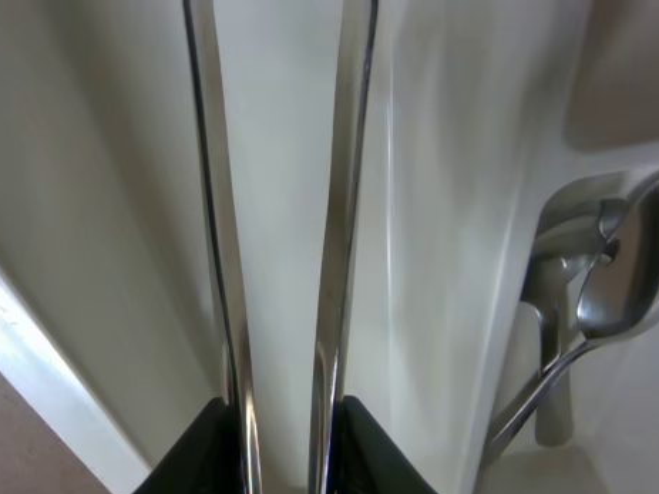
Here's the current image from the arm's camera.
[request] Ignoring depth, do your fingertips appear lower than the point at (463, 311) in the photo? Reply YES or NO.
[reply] YES
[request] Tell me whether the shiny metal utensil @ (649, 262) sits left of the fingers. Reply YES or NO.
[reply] NO
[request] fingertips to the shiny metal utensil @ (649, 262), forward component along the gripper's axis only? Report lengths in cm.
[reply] 6.9 centimeters
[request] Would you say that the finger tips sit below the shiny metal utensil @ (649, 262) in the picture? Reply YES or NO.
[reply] YES
